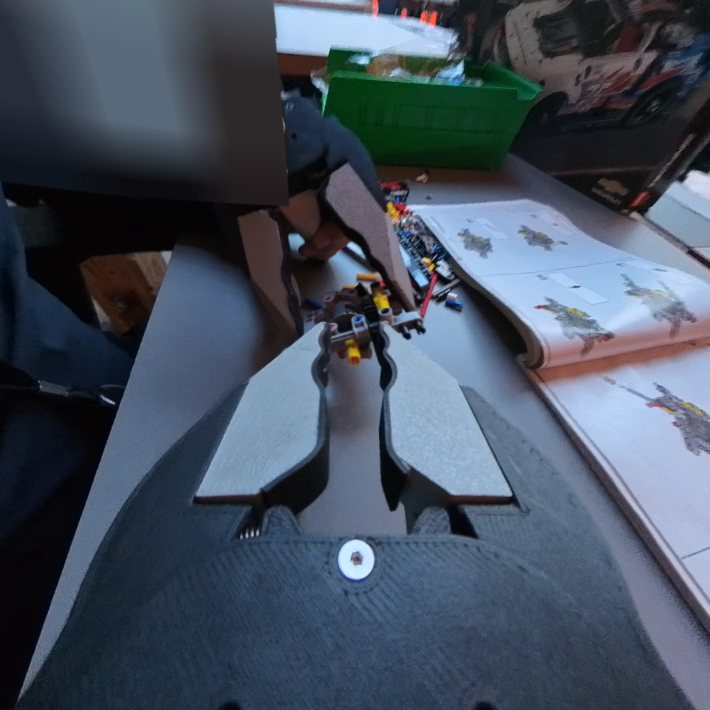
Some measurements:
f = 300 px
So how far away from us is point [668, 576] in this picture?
Close to 15.4 centimetres.
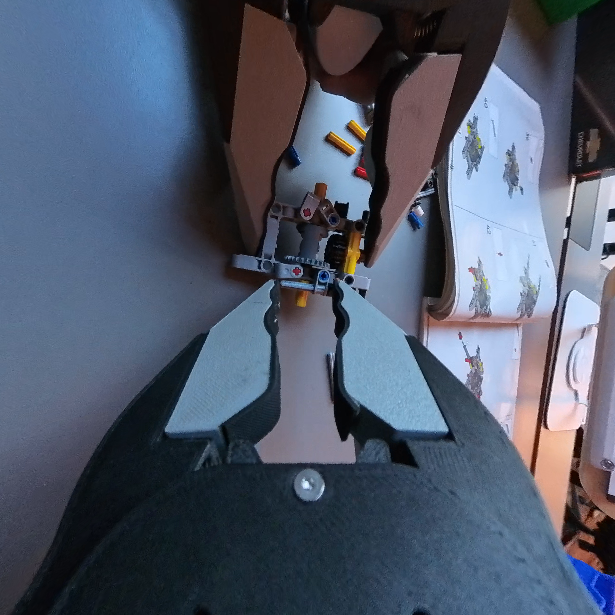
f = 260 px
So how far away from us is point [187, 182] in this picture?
Close to 14.1 centimetres.
